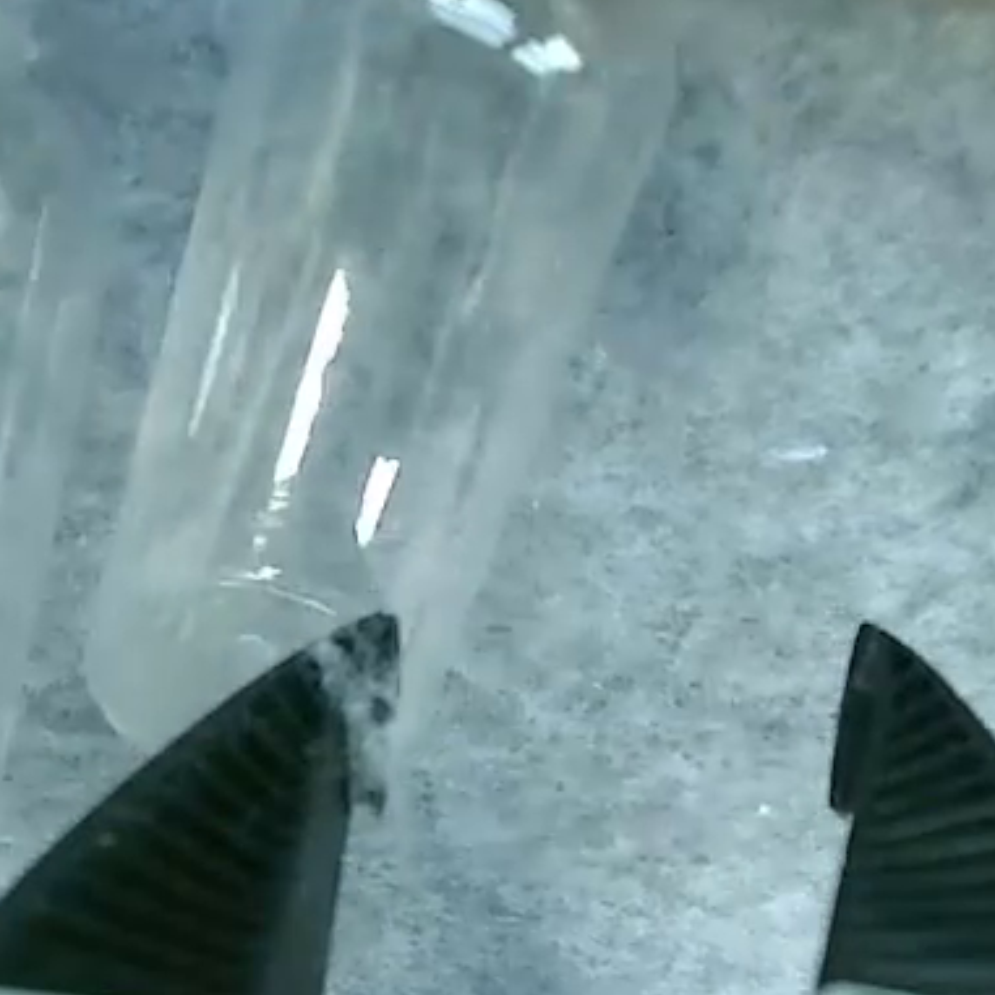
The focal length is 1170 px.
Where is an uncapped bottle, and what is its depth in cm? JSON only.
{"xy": [403, 280], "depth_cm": 14.6}
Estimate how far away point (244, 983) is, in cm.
8.2
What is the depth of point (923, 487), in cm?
15.4
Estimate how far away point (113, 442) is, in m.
0.155
